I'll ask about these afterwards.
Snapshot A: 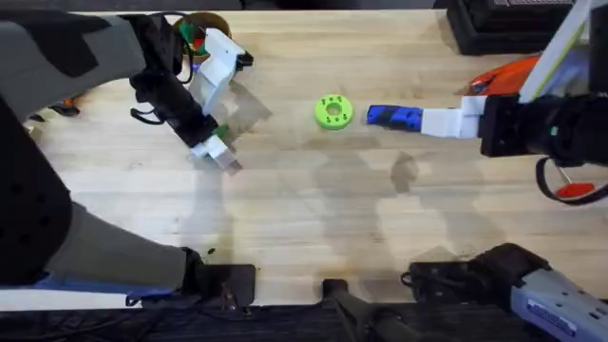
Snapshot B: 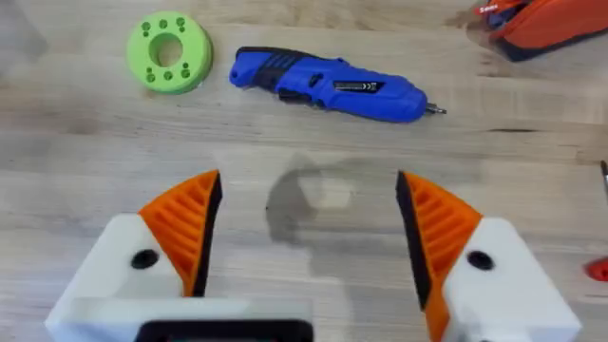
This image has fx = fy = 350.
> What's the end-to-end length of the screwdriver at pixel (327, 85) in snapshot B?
around 0.218 m
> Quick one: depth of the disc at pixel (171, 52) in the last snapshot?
around 0.391 m
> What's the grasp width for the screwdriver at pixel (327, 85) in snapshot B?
around 0.052 m
